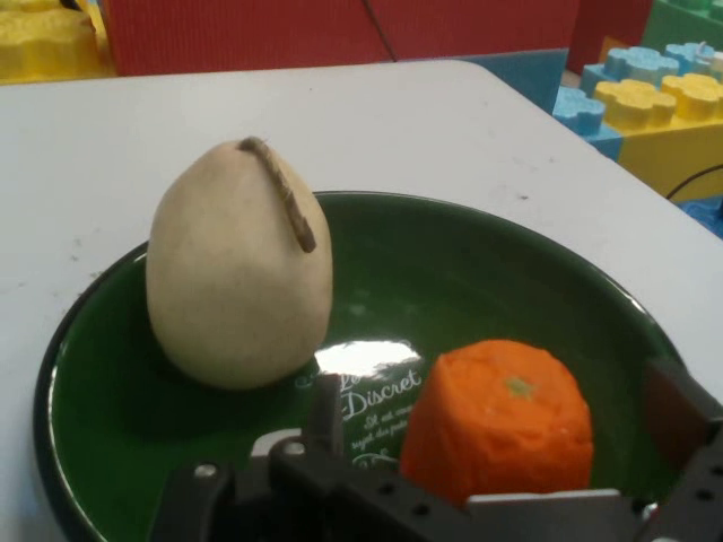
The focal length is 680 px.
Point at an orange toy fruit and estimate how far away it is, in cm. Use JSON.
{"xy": [501, 424], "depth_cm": 19.1}
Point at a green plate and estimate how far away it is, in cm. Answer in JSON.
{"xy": [435, 277], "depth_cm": 32.0}
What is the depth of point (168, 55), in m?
0.740
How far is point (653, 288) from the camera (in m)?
0.342
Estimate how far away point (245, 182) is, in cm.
22.4
